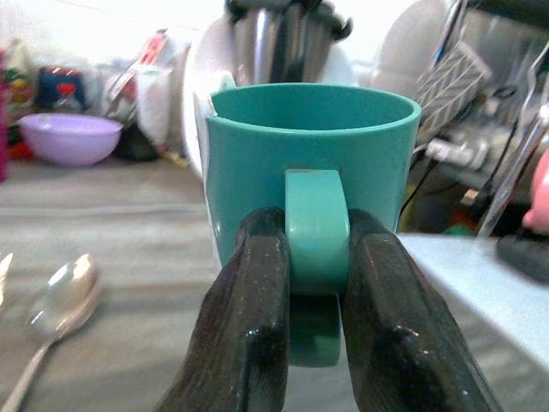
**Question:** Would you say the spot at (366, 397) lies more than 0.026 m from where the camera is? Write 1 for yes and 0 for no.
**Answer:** 1

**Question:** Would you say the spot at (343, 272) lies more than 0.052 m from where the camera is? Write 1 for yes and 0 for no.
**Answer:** 1

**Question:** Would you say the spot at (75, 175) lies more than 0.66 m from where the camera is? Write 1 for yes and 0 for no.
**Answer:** 0

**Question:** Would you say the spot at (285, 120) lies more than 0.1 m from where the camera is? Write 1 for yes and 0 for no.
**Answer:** 1

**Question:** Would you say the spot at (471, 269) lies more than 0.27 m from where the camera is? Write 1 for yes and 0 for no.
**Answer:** 1

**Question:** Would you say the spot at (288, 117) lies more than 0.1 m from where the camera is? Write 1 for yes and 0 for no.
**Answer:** 1

